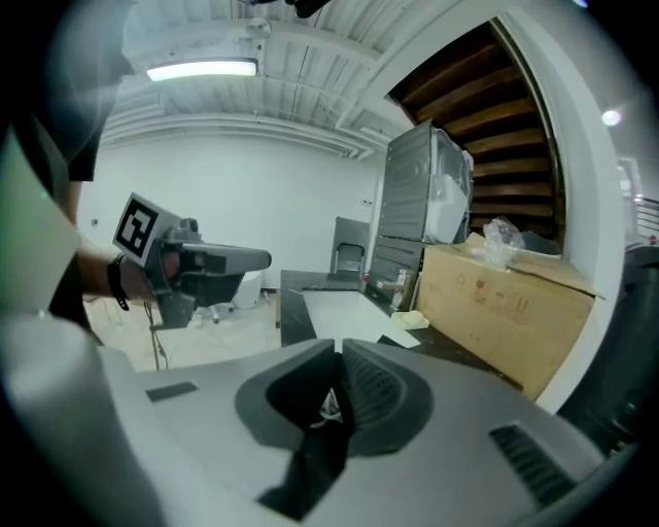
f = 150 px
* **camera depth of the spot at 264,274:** 2.380m
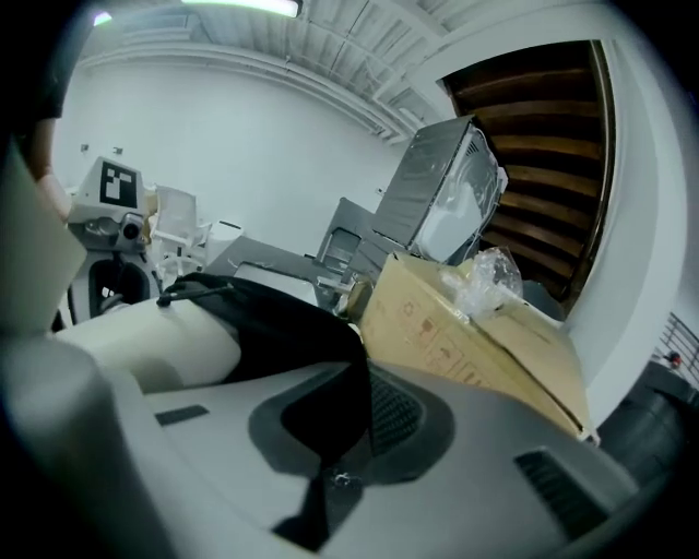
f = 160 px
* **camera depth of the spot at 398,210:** 0.940m
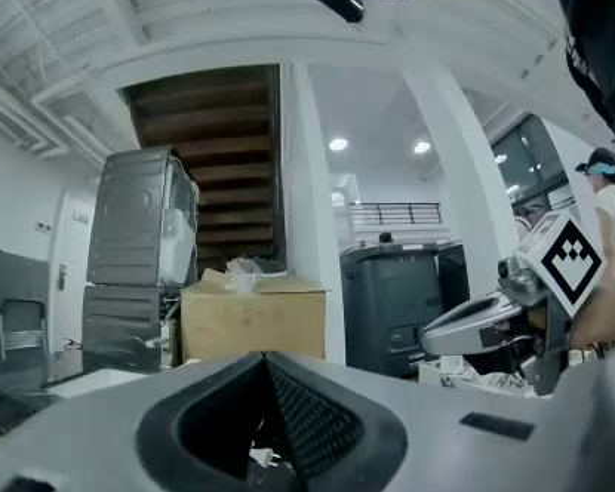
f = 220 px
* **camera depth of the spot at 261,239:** 2.737m
